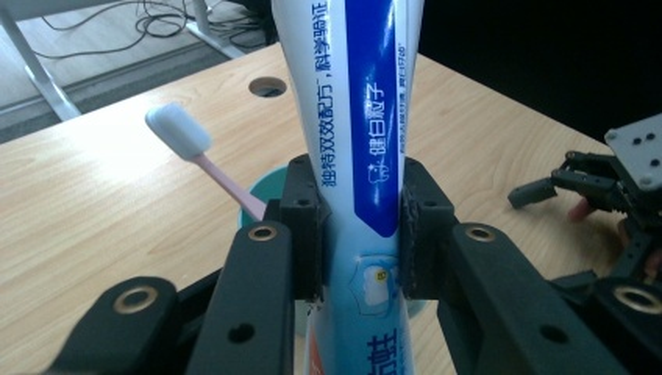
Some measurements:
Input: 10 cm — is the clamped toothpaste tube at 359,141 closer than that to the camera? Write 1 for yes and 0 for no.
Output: 1
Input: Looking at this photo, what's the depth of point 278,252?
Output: approx. 6.9 cm
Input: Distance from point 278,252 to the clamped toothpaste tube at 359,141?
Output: approx. 3.3 cm
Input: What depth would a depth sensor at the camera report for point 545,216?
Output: approx. 34.0 cm
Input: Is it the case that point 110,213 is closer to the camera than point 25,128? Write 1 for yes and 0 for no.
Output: 1
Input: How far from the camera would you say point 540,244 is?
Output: approx. 31.7 cm
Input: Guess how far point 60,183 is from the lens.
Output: approx. 30.9 cm
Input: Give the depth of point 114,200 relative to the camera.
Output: approx. 30.3 cm
